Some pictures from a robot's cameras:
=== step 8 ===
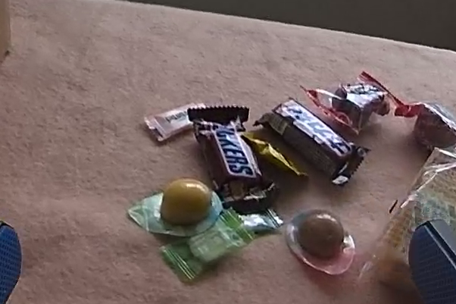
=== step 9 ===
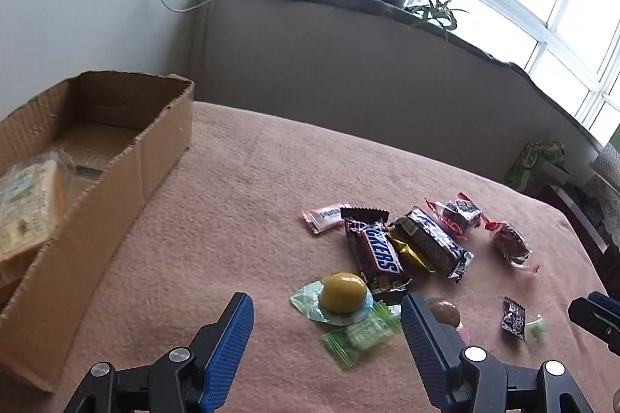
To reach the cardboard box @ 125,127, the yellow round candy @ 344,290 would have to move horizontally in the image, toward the left.
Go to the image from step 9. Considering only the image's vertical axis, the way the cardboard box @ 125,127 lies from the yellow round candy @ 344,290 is up.
